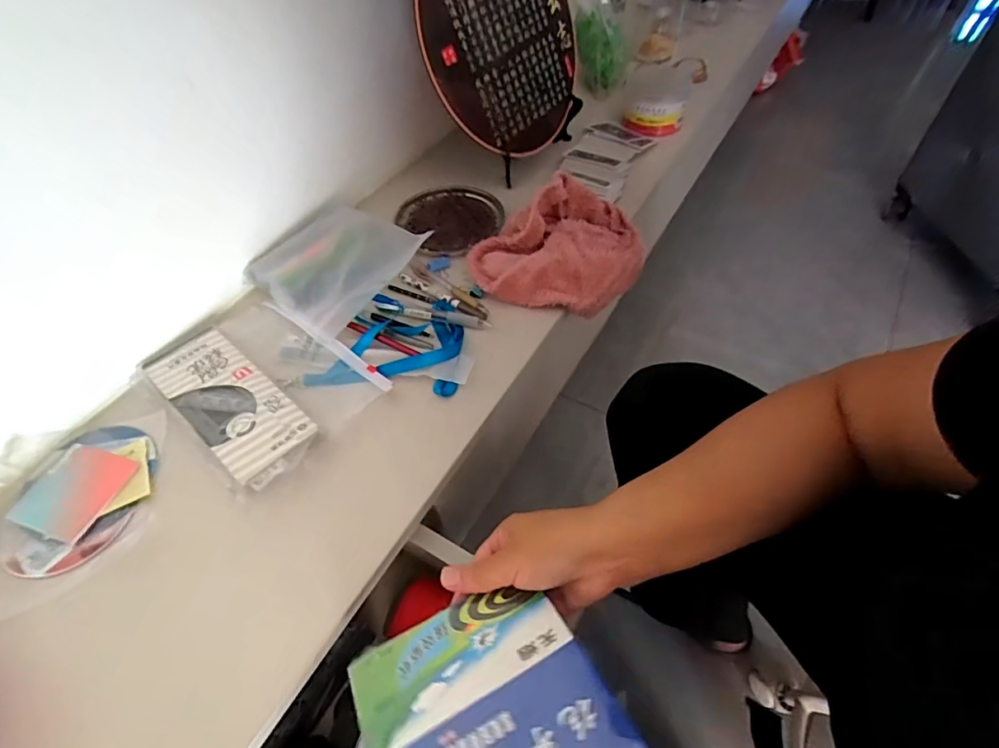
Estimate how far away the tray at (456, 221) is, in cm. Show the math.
Endpoints: (394, 219), (505, 219)
Actual size ≈ 15.2 cm
Size in the image = 505 - 394 = 111 px
Focal length ≈ 520 px
Depth = focal length × actual size / size in the image = 520 × 15.2 / 111 = 71.2 cm
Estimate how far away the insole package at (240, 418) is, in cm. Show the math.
Endpoints: (173, 349), (288, 465)
Actual size ≈ 16.2 cm
Size in the image = √((288 - 173)² + (465 - 349)²) = 163 px
Depth = focal length × actual size / size in the image = 520 × 16.2 / 163 = 51.7 cm
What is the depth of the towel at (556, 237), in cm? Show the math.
Endpoints: (504, 302), (616, 205)
Actual size ≈ 17.3 cm
Size in the image = √((616 - 504)² + (302 - 205)²) = 148 px
Depth = focal length × actual size / size in the image = 520 × 17.3 / 148 = 60.8 cm
